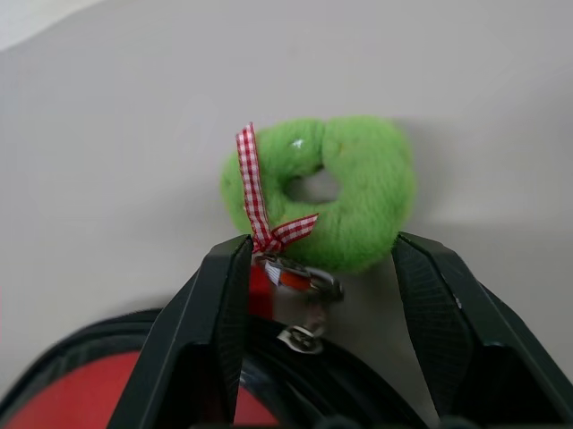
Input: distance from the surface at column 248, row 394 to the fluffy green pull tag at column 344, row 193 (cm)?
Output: 6.4 cm.
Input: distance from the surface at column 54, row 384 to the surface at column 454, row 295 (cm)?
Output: 14.0 cm.
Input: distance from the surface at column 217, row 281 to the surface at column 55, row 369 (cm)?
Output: 10.4 cm.
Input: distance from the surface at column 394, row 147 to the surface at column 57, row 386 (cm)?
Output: 14.3 cm.
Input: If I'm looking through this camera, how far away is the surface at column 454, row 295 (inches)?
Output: 2.7 in.
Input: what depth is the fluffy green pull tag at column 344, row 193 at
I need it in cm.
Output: 10.4 cm.
